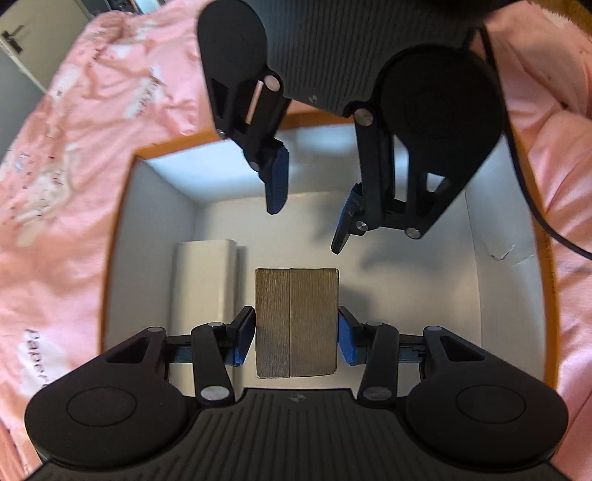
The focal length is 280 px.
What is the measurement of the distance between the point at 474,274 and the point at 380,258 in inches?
3.62

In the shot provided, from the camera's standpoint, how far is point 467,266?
0.716 feet

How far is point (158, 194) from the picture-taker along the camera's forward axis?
233 millimetres

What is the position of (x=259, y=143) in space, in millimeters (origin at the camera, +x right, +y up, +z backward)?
(-19, 53, -136)

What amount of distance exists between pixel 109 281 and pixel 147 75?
1.575 feet

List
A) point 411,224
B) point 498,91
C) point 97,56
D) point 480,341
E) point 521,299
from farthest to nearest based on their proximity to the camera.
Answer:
1. point 97,56
2. point 480,341
3. point 521,299
4. point 411,224
5. point 498,91

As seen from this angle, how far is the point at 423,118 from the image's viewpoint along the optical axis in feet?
0.238

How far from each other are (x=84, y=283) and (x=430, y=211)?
357mm

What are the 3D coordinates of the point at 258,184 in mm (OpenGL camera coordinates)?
(-37, 60, -264)

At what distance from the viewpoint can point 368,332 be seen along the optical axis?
0.106m

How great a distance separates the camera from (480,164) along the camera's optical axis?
0.072 metres

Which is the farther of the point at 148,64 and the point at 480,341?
the point at 148,64

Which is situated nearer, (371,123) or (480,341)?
(371,123)

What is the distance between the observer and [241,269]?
0.263 metres

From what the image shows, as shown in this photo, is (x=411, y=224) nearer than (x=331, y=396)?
No

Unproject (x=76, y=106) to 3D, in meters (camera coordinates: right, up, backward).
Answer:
(-0.564, 0.360, -0.475)

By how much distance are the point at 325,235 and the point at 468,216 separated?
5.66 inches

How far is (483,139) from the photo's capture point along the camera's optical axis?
6.5cm

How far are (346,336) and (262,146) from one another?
104 millimetres

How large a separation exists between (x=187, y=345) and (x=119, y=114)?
508 millimetres

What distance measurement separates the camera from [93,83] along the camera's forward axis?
493 mm

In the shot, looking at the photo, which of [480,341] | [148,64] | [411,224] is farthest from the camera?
[148,64]

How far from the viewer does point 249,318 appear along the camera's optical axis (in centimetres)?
12.9
